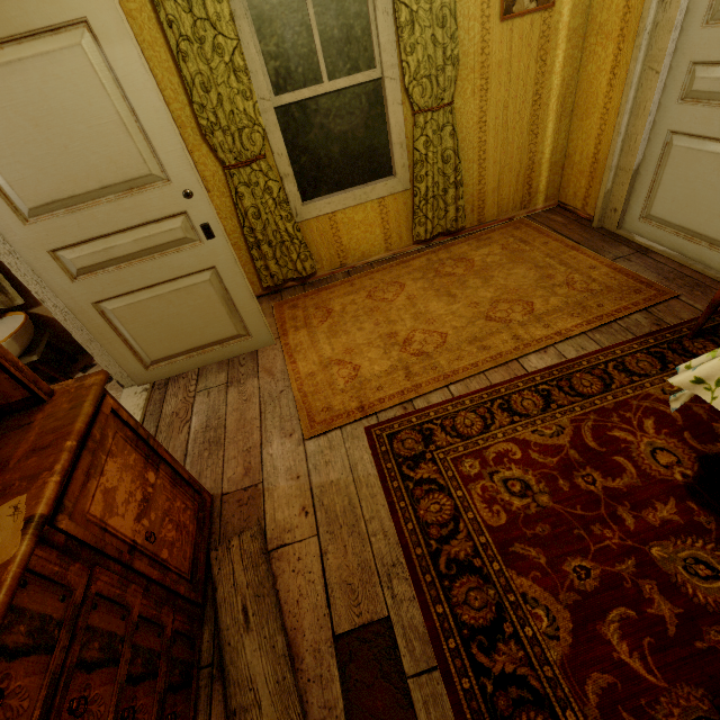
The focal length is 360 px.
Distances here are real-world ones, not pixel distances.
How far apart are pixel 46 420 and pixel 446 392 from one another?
1868 millimetres

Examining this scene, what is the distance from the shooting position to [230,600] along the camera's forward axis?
1549 millimetres

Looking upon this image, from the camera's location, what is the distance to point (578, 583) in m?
1.38

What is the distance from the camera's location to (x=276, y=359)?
277cm

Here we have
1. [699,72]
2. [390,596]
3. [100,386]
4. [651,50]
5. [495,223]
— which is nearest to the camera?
[100,386]

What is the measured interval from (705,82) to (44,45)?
3569 millimetres

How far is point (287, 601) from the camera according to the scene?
5.06 ft

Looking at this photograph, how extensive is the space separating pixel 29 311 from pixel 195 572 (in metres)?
2.91

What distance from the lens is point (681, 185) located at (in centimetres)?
251

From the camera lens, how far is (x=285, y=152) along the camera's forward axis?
110 inches

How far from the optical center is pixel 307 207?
122 inches

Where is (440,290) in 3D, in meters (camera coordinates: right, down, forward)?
(0.66, -0.57, 2.97)

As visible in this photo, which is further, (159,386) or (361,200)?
(361,200)

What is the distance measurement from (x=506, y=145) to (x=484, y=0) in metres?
1.00

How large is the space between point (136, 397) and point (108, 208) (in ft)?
4.45

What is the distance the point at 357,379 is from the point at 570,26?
315 cm

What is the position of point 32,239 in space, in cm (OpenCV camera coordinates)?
(-185, -68, 203)

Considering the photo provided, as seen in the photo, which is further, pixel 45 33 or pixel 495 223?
pixel 495 223

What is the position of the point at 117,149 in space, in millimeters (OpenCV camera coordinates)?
(-1261, -1097, 1873)

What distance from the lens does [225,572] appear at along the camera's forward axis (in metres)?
1.64

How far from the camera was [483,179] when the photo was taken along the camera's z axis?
3.32m

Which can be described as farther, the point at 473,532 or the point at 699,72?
the point at 699,72

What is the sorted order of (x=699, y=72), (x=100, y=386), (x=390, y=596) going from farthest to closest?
1. (x=699, y=72)
2. (x=390, y=596)
3. (x=100, y=386)
